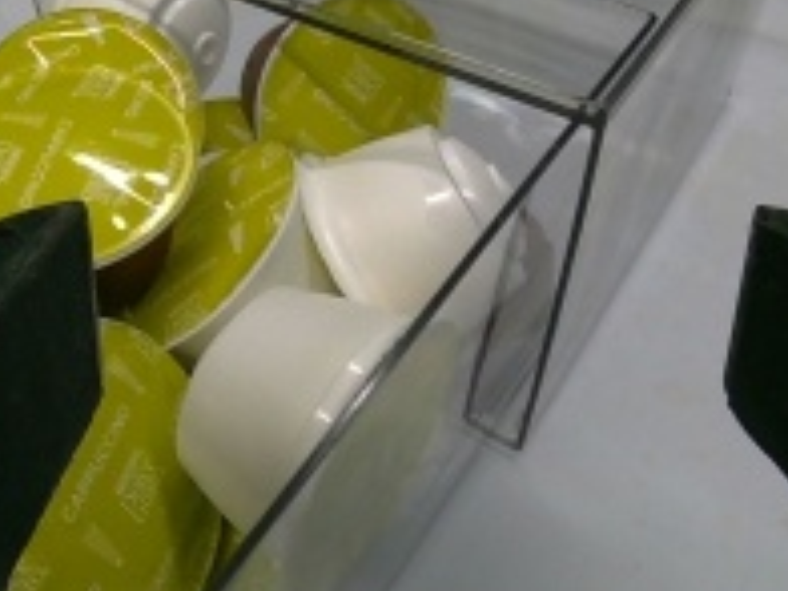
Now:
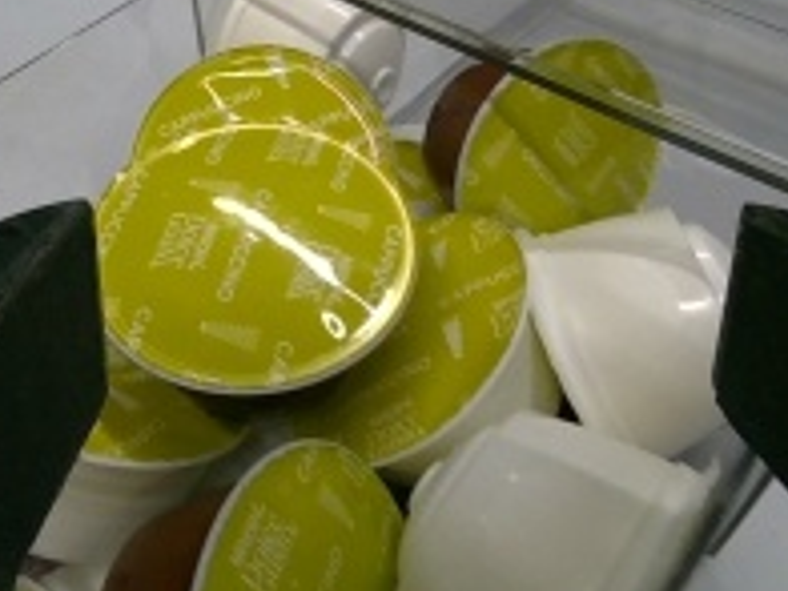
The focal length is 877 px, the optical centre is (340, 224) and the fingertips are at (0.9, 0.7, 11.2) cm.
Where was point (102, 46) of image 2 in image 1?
out of view
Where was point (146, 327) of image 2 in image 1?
out of view
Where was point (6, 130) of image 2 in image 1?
out of view
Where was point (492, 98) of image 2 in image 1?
[280, 43]
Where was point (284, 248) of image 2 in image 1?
[80, 163]
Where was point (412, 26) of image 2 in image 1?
out of view
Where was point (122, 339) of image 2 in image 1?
out of view
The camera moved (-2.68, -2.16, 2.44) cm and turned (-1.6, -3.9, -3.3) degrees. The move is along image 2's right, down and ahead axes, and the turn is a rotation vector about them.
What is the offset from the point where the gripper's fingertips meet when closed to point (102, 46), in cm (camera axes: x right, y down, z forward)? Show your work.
Match in image 1: out of view, so can't triangulate
Depth ≈ 18.0 cm
Right of the camera = (x − centre x) × depth / focal length = (102 − 340) × 18.0 / 877 = -4.9 cm
Down from the camera = (y − centre y) × depth / focal length = (46 − 224) × 18.0 / 877 = -3.7 cm
Offset = (right, down, depth) − fingertips = (-4.9, -3.7, 18.0) − (0.9, 0.7, 11.2) = (-5.8, -4.4, 6.8) cm
Between the fingers? no
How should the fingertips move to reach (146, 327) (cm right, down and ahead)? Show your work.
Match in image 1: out of view, so can't triangulate
Depth ≈ 12.9 cm
Right of the camera = (x − centre x) × depth / focal length = (146 − 340) × 12.9 / 877 = -2.9 cm
Down from the camera = (y − centre y) × depth / focal length = (327 − 224) × 12.9 / 877 = 1.5 cm
Offset = (right, down, depth) − fingertips = (-2.9, 1.5, 12.9) − (0.9, 0.7, 11.2) = (-3.8, 0.8, 1.7) cm
Between the fingers? maybe
